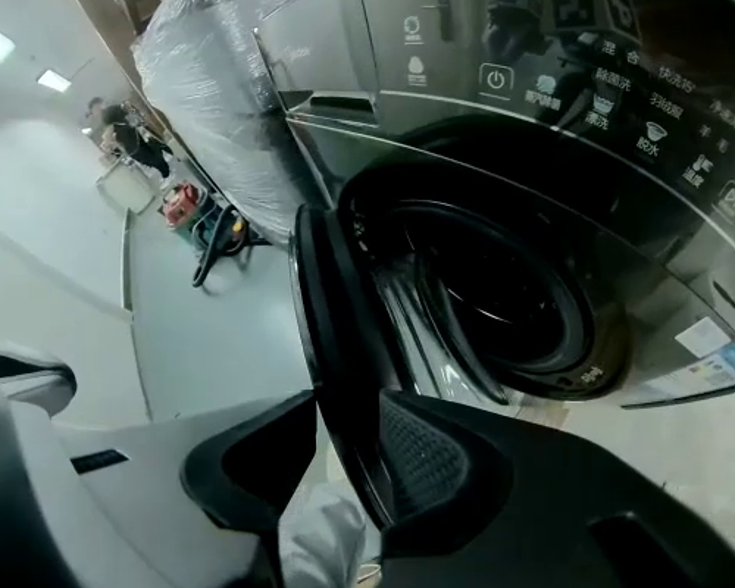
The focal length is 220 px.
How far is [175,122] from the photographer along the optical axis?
478mm

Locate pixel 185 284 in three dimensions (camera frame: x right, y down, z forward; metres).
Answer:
(-1.163, -0.048, 1.169)

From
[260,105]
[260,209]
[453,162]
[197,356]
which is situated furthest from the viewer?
[197,356]

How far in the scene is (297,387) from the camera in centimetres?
79.8

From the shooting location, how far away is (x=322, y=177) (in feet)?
1.029

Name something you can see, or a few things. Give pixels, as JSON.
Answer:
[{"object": "control panel", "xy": [578, 80]}]

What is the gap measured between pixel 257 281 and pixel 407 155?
1070 mm

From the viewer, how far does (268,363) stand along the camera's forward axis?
0.860 m

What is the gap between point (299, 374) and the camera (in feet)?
2.684

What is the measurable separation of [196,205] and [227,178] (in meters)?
0.504

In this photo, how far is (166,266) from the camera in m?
1.307

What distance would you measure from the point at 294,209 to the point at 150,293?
150.7 cm

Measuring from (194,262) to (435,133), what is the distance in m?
1.643

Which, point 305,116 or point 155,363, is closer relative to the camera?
point 305,116

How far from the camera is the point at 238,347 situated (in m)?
0.916

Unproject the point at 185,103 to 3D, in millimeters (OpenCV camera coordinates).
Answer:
(-497, -523, 372)

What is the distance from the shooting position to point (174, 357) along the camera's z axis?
0.955 meters

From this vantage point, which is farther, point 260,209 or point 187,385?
point 187,385
